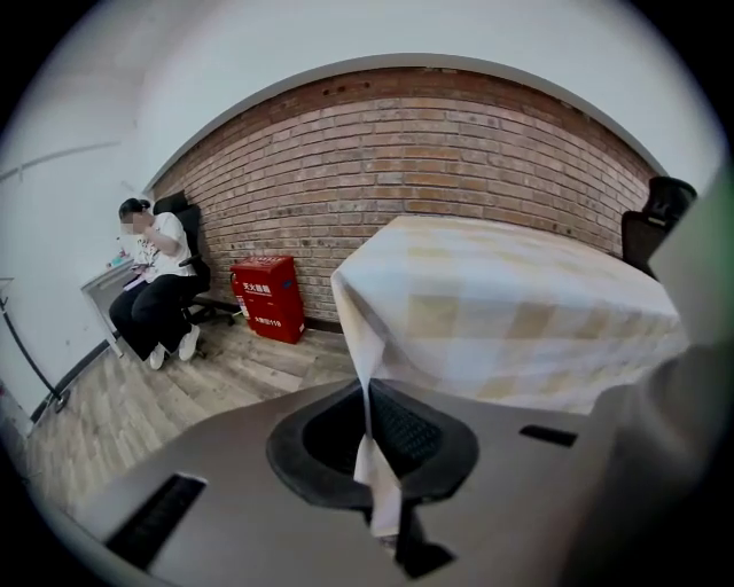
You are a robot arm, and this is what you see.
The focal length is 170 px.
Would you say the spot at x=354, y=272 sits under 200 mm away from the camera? Yep.
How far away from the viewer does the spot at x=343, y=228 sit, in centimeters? 85.5 cm.
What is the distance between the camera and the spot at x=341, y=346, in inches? 42.9 in.
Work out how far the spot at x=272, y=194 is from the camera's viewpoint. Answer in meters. 0.843 m.
